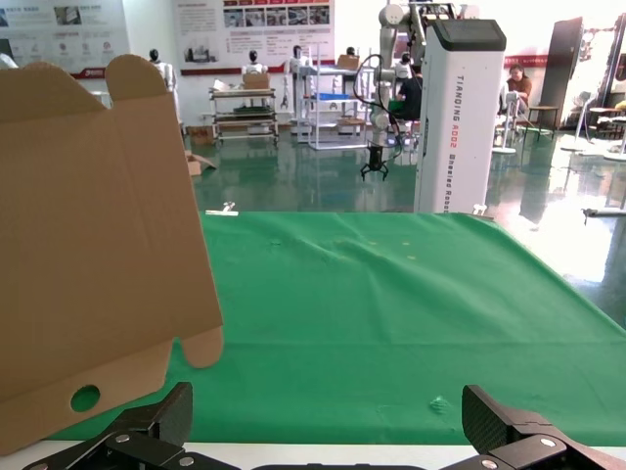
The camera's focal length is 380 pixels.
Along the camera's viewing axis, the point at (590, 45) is 4.664 metres out.
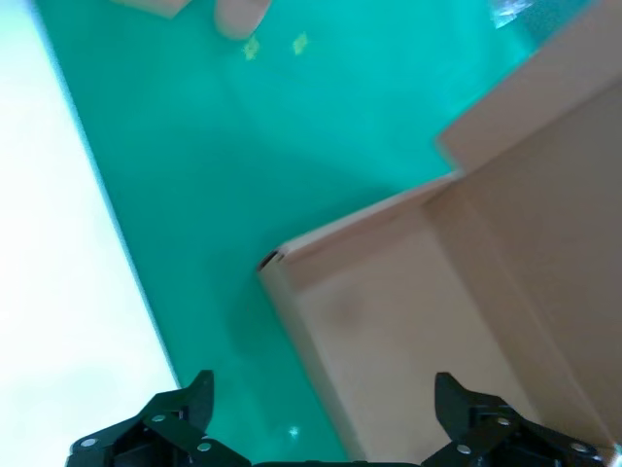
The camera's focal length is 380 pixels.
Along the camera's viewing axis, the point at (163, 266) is 0.250 metres out.
